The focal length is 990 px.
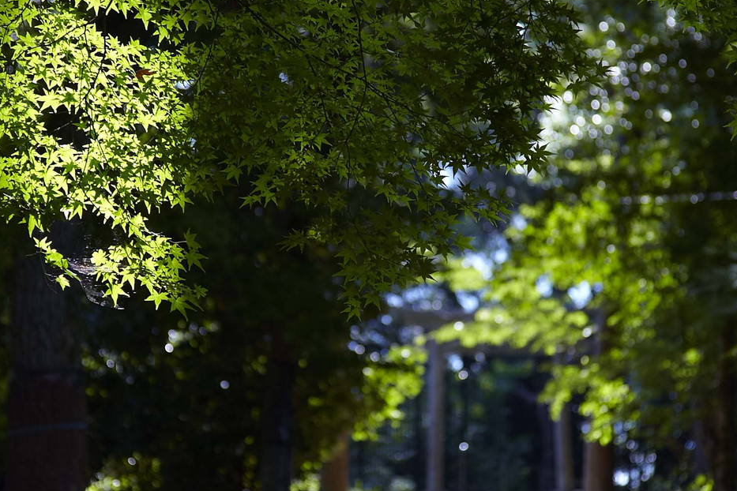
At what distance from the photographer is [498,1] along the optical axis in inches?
144

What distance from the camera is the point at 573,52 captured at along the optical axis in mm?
3725

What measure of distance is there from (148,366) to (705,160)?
6.25 meters

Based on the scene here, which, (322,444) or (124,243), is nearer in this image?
(124,243)

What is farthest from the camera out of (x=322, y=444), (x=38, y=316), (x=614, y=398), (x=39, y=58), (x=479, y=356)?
(x=479, y=356)

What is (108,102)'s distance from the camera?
364 centimetres

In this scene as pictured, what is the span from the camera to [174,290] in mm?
3626

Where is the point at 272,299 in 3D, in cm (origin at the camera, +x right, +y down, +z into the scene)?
(-78, 44, 809)

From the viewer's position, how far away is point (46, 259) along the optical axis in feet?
12.3

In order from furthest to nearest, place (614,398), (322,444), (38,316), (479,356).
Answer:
(479,356) > (614,398) > (322,444) > (38,316)

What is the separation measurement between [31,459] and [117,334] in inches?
70.2

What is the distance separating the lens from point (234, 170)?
372 cm

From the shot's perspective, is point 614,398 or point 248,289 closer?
point 248,289

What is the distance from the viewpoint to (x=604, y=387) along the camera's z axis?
476 inches

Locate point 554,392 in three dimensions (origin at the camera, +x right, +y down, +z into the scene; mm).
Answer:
(2458, 1950, 13236)

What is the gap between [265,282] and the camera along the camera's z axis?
8.12 metres

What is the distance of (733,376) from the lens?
36.7 ft

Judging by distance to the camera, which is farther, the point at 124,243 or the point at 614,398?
the point at 614,398

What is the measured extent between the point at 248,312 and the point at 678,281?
17.4 ft

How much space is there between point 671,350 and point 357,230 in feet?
27.5

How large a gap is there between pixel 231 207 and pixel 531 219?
4.50 m

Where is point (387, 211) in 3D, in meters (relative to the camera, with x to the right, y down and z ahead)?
(0.07, -0.13, 3.72)

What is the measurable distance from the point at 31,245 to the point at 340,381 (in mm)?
3574
